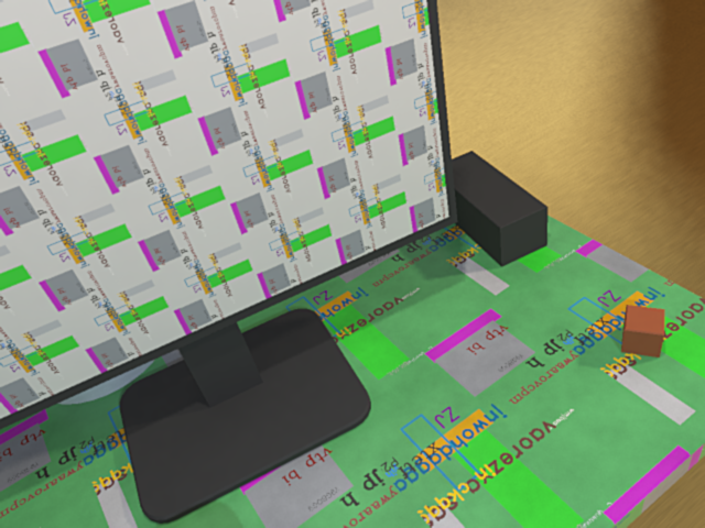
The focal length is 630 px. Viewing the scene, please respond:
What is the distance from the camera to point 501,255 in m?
0.68

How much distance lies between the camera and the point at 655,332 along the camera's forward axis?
549 millimetres

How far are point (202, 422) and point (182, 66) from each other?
0.33 meters

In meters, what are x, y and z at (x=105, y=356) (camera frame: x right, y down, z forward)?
(-0.199, 0.075, 0.509)

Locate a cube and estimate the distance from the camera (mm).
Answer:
(643, 330), 553 mm

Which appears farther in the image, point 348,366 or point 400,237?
point 348,366

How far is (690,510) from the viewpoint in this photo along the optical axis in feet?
3.99

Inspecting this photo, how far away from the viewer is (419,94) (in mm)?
499

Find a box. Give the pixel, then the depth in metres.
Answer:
(497, 210), 0.677 metres

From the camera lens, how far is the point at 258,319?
69.9 centimetres

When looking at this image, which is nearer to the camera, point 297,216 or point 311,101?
point 311,101

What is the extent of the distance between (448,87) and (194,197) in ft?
7.86

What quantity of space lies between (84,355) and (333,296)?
0.28 m

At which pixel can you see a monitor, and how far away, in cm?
(207,215), 47.8 cm

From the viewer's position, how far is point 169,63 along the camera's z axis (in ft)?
1.33

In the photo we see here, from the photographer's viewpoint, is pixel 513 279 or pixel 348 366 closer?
pixel 348 366

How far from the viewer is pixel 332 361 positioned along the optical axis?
2.036 feet

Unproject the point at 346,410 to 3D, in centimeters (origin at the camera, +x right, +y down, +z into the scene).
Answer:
(-0.5, 13.4, 57.3)

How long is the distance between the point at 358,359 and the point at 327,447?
0.332 feet

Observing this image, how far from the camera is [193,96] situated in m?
0.42
